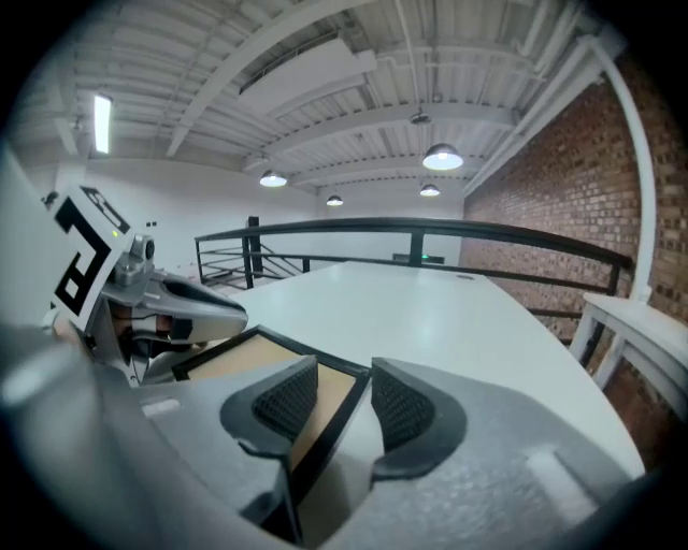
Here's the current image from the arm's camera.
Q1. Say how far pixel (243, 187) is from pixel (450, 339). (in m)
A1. distance from pixel (243, 187) to pixel (450, 339) is roughly 4.81 m

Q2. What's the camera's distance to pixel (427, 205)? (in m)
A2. Looking through the camera, pixel (427, 205) is about 5.01 m away.

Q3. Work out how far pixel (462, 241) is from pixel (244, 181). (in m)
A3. The 3D distance between pixel (462, 241) and pixel (244, 181) comes to 6.60 m.

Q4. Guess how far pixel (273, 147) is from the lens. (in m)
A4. The z-distance from the camera to pixel (273, 147) is 2.78 m.

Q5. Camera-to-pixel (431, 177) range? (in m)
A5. The camera sees pixel (431, 177) at a depth of 4.75 m.

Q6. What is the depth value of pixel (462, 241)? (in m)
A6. Pixel (462, 241) has a depth from the camera of 4.57 m.

